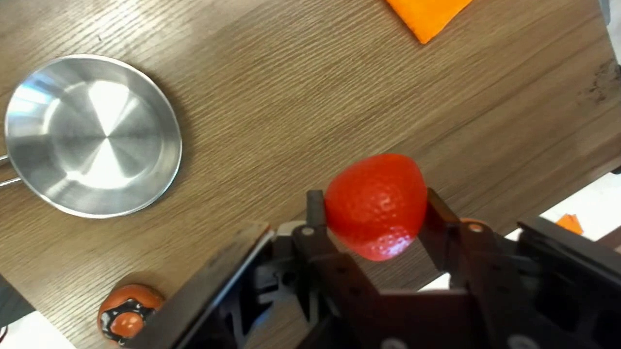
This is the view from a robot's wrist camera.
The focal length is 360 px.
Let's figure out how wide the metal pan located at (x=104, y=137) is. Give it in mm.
140 millimetres
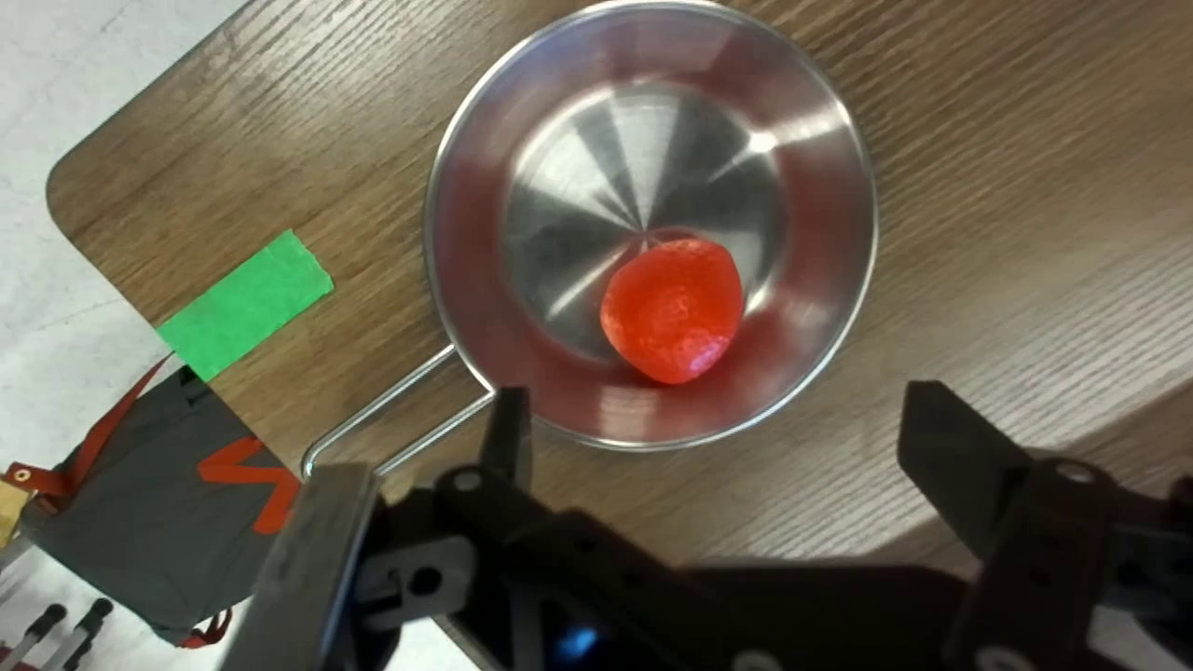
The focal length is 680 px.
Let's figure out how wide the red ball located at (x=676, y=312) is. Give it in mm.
51 millimetres
